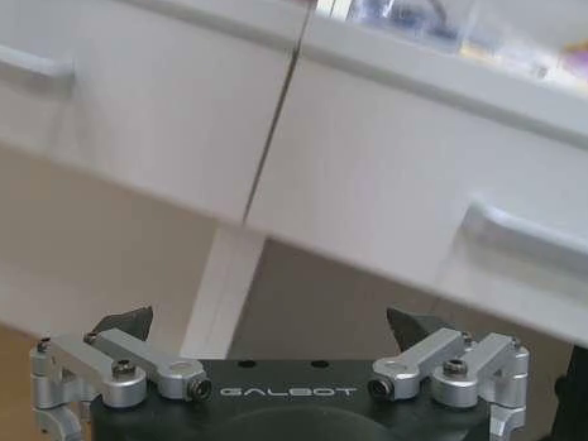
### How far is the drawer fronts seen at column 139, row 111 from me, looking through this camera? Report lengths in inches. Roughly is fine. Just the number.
13

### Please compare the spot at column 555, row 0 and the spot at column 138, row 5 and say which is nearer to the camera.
spot at column 138, row 5

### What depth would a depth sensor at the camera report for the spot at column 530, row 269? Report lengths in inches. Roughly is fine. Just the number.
13

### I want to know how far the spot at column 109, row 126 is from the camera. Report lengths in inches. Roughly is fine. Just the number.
13

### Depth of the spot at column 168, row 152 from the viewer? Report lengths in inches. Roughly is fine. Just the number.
13

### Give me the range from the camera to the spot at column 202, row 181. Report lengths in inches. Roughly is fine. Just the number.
14

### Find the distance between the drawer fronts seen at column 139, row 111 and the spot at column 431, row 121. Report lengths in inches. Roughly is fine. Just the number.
8

